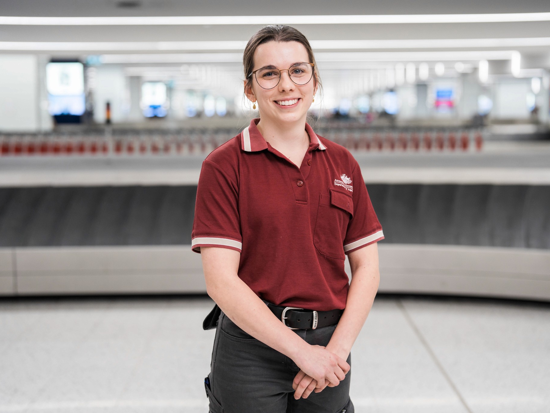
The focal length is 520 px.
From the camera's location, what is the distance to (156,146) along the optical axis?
821 centimetres

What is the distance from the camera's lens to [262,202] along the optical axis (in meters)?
1.48

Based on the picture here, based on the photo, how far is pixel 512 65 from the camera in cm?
1610

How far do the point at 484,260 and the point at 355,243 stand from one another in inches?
136

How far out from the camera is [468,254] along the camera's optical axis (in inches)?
187

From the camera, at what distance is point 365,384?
3.26 m

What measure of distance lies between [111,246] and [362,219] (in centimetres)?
384

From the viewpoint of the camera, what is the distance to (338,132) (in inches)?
369

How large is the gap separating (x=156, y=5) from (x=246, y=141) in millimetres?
4030

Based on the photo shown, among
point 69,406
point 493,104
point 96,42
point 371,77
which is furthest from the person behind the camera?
point 493,104

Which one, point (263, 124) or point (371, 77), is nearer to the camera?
point (263, 124)

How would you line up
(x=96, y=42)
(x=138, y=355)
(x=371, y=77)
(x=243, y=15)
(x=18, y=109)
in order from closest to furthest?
1. (x=138, y=355)
2. (x=243, y=15)
3. (x=96, y=42)
4. (x=18, y=109)
5. (x=371, y=77)

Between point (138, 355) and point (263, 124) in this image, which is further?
point (138, 355)

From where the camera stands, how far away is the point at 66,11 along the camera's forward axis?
527 centimetres

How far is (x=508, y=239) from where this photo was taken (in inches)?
192

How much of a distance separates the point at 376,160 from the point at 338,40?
2745mm

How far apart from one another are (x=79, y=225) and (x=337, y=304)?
164 inches

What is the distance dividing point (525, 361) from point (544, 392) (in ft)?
1.49

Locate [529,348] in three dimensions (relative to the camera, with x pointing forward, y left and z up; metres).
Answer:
(3.80, -1.85, -1.03)

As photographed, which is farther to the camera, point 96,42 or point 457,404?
point 96,42

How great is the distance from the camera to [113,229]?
5153 mm

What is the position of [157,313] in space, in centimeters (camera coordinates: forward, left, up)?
(461, 103, -94)

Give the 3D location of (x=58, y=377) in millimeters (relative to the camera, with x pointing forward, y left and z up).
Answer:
(3355, 1386, -1091)
